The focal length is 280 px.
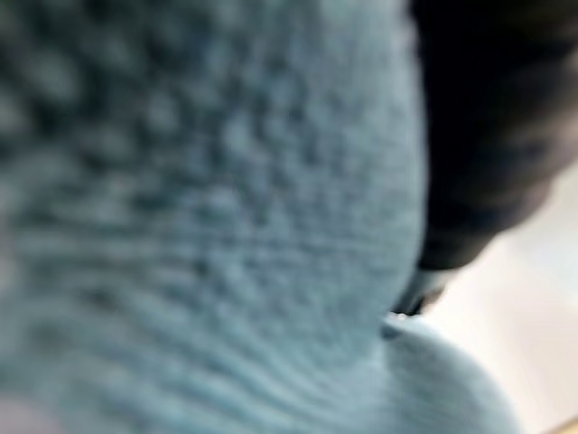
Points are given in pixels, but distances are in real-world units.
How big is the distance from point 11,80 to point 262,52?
0.030 meters

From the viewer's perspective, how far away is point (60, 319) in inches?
1.25

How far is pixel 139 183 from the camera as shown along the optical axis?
0.111 feet

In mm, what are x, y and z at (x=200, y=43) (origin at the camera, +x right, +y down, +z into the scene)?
(-12, -24, 36)

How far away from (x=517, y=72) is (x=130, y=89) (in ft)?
0.249

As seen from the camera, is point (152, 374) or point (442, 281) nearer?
point (152, 374)

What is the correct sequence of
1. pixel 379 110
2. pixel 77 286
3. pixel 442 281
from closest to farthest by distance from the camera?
1. pixel 77 286
2. pixel 379 110
3. pixel 442 281

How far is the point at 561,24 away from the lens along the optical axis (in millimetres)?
61

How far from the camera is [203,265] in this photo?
0.044m

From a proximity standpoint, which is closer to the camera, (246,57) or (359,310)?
(246,57)

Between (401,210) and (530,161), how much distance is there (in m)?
0.040

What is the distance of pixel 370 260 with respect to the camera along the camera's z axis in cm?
6.5

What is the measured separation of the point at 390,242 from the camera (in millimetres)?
67

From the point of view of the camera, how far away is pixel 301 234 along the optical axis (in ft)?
0.172

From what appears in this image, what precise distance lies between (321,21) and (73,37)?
0.099 feet

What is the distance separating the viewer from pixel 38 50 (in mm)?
34

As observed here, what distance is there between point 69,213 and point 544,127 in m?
0.097

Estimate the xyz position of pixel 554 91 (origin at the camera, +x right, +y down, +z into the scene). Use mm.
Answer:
(60, -33, 65)

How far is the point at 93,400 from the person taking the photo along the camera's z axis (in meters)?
0.035

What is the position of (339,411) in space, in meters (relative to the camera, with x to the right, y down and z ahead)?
(0.009, 0.037, 0.060)

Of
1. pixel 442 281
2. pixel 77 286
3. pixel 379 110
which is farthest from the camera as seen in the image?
pixel 442 281
